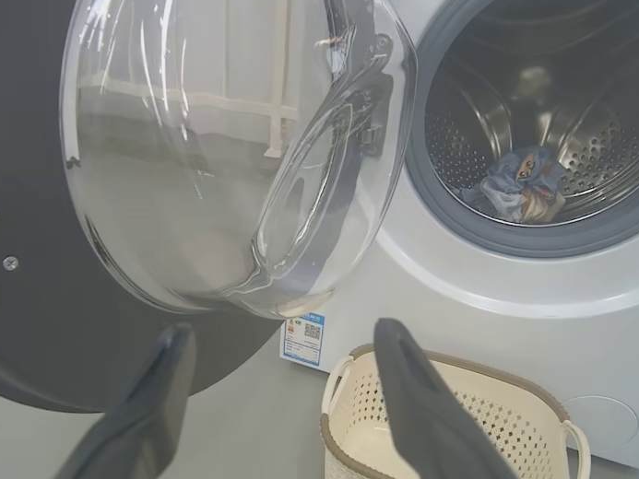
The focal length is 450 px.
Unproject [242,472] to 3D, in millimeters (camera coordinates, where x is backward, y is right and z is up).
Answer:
(-576, -100, -309)

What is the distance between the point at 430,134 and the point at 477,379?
33.0cm

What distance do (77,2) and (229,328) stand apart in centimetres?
26.4

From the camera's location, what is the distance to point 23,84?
0.191 metres

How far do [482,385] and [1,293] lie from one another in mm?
573

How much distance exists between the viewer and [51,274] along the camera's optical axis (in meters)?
0.229

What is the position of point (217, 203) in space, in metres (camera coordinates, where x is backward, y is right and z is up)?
(-0.266, -0.061, 0.021)

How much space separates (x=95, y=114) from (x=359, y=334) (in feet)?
1.723

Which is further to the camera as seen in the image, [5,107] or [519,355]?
[519,355]

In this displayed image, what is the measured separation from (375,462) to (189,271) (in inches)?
18.16

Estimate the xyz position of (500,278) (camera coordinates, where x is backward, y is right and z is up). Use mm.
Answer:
(-581, 229, -51)

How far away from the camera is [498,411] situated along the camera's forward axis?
60.8 centimetres

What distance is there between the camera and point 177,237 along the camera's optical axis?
0.264 meters

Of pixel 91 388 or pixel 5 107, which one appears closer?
pixel 5 107

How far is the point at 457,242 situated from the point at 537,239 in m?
0.090

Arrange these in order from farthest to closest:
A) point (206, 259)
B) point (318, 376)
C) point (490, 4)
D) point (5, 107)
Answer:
point (318, 376) > point (490, 4) > point (206, 259) > point (5, 107)

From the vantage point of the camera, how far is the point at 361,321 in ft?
2.156

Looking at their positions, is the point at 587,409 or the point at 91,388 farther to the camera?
the point at 587,409

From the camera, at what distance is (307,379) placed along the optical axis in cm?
74.1

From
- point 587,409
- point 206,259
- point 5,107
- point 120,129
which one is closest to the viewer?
point 5,107

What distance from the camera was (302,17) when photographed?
0.294 meters

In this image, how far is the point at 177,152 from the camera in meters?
0.244

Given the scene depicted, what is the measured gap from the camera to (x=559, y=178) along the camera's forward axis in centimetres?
62.0
